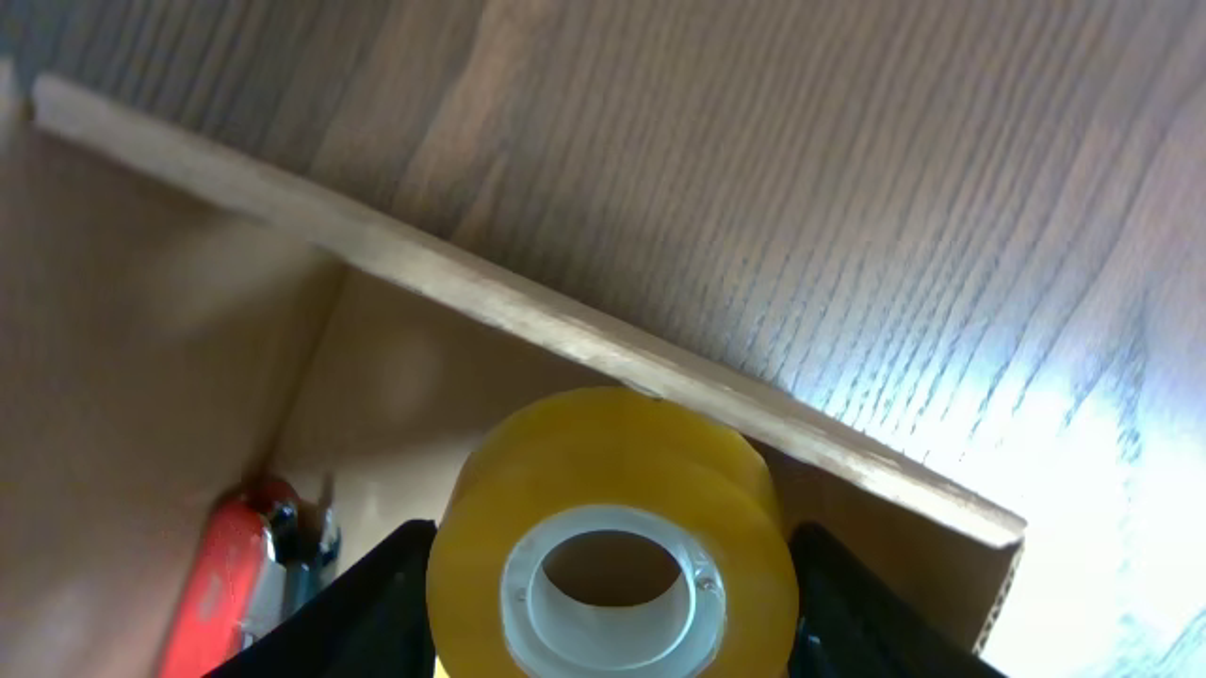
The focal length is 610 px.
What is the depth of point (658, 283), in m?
0.17
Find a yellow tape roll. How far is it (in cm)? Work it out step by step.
Position in the image: (605, 462)
Edges: (440, 532), (781, 532)
Size in the image = 781 - 440 = 341 px
Actual size: about 4.5 cm
Distance = focal length * actual size / size in the image = 610 * 4.5 / 341 = 8.0 cm
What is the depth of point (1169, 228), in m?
0.17
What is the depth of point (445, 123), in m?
0.17
